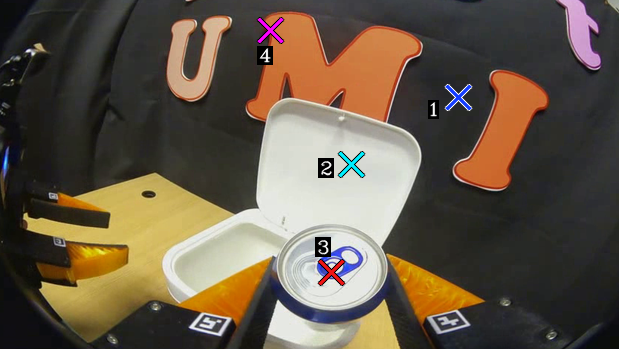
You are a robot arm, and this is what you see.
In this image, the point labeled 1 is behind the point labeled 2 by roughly 4 inches.
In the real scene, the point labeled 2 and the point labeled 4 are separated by 15 inches, point to point.
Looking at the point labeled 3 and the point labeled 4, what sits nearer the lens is the point labeled 3.
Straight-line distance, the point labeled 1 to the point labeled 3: 16 inches.
